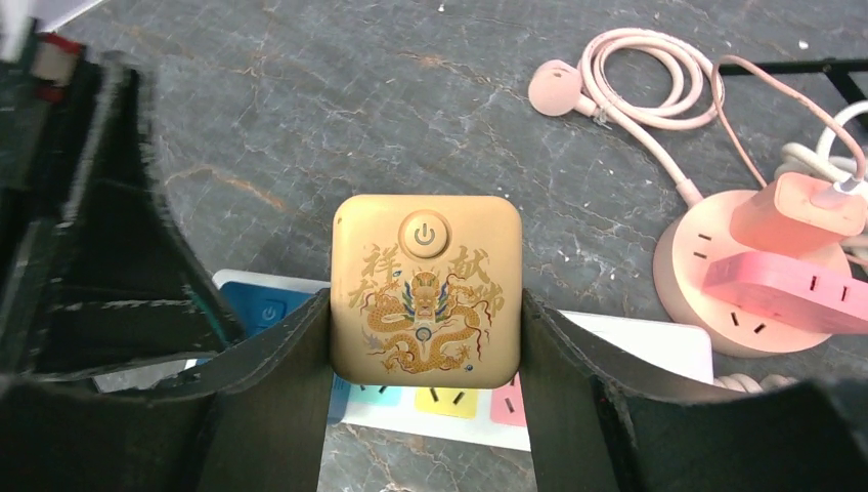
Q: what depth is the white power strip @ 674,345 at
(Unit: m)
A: Around 0.244m.
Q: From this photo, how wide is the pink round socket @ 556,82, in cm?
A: Around 3.6cm.
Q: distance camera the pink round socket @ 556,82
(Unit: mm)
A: Around 309mm.
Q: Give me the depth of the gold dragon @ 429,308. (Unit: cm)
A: Around 12.6cm.
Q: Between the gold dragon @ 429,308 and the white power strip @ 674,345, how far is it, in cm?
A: Around 18.4cm.
